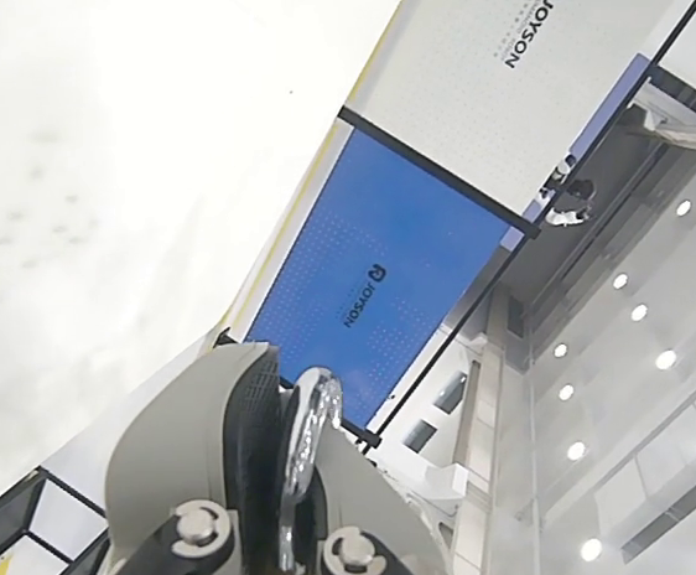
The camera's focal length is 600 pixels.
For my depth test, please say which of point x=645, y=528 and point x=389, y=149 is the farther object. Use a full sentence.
Comparing point x=389, y=149 and point x=645, y=528, the more distant object is point x=645, y=528.

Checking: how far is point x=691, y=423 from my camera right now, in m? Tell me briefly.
The camera is separated from point x=691, y=423 by 5.59 m.

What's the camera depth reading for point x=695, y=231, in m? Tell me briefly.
By my estimate, point x=695, y=231 is 7.07 m from the camera.

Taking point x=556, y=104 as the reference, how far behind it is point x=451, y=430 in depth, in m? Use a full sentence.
The additional distance from the camera to point x=451, y=430, beyond point x=556, y=104, is 4.15 m.

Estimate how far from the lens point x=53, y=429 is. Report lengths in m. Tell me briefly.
The distance from the camera to point x=53, y=429 is 0.37 m.

